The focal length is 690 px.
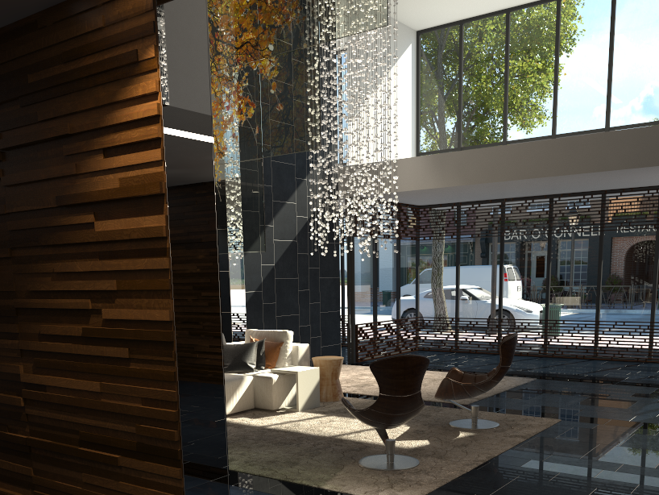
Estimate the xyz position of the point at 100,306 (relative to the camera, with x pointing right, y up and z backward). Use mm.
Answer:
(-1146, -294, -3491)

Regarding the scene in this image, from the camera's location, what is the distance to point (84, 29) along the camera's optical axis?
11.5 ft

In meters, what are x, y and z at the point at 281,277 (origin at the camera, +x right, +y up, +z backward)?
(-0.72, -0.46, -10.59)

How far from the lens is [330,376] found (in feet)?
27.1

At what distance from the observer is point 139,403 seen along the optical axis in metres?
3.32

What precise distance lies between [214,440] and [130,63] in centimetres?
176

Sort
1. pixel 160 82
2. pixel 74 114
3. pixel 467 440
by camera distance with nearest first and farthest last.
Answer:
1. pixel 160 82
2. pixel 74 114
3. pixel 467 440

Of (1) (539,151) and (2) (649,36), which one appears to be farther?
(2) (649,36)

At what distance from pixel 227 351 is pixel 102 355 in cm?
457

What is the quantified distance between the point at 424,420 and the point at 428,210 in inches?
288

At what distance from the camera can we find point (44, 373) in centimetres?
381

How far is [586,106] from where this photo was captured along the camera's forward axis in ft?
40.1

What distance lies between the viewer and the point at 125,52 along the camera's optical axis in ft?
10.9

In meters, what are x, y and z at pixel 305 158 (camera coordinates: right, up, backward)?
(-0.36, 1.31, -11.21)

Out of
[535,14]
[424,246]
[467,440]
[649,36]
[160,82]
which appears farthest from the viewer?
[424,246]

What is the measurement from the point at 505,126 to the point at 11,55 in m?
10.3

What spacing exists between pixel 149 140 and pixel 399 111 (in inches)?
420

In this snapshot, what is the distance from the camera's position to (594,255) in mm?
11966

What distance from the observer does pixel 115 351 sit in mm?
3412

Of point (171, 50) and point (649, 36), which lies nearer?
point (171, 50)

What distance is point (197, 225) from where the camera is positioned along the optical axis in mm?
3358

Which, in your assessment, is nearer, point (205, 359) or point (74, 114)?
point (205, 359)

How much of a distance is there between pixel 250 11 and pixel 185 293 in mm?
2070
